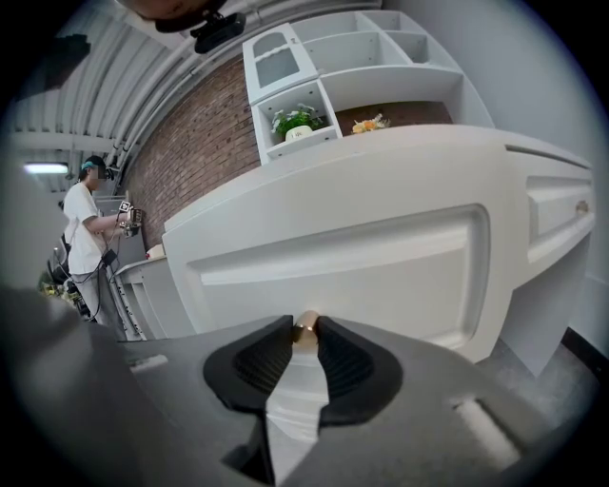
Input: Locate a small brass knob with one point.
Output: (306, 329)
